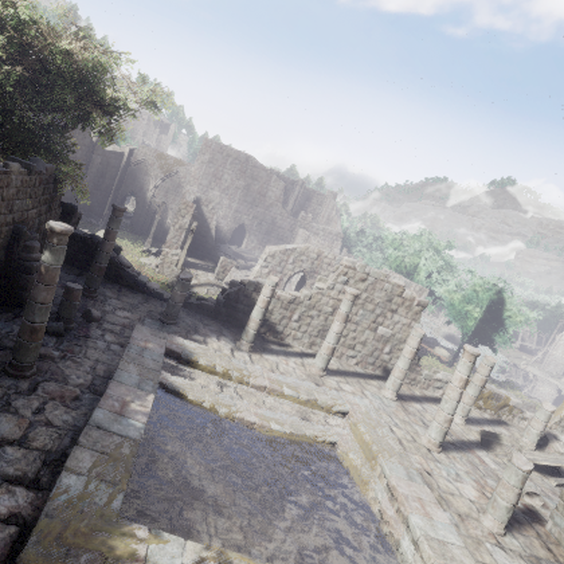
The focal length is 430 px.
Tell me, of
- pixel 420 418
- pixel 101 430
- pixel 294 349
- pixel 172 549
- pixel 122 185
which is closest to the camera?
pixel 172 549

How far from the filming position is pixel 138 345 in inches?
554

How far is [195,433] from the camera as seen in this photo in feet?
39.3

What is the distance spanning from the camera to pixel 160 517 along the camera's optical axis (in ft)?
29.3

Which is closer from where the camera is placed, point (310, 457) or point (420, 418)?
point (310, 457)

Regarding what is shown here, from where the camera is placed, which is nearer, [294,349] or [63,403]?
[63,403]

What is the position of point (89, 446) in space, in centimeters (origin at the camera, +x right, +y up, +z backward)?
(-400, -337, -884)

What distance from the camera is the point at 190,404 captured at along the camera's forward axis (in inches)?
522

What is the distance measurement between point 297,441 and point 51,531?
8.36 meters

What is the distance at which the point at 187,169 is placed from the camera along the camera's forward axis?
48.4m

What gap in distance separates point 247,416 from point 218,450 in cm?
258

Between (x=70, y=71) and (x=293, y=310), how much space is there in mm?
13990

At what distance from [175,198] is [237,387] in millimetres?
37834

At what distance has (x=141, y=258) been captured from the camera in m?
33.7

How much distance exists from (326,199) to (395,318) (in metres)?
42.1

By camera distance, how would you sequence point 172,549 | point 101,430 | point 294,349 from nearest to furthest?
point 172,549, point 101,430, point 294,349

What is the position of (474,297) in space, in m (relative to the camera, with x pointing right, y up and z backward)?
(16.33, -1.09, -39.62)

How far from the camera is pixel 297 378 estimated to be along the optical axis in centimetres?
1823

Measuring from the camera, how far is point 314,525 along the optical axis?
10868mm

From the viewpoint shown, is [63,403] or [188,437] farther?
[188,437]

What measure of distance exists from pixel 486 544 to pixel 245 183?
43.0 m

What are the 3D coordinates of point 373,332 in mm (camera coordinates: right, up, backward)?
(4437, -2386, -22408)

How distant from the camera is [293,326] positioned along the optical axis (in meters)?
21.6
